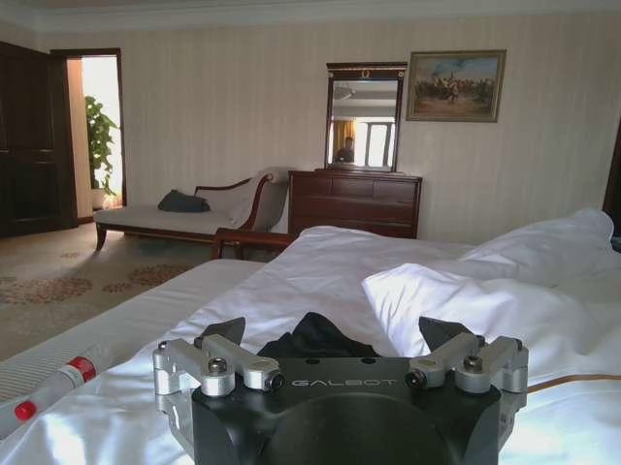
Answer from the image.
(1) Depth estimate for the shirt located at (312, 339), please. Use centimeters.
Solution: 59.4 cm
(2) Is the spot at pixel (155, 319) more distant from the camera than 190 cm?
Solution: no
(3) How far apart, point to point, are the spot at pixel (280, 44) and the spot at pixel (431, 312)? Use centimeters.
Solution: 370.4 cm
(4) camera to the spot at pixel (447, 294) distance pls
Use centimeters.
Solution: 45.1 cm
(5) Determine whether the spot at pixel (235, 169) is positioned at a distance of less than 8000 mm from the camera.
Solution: yes
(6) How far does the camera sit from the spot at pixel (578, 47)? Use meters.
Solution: 3.045 m
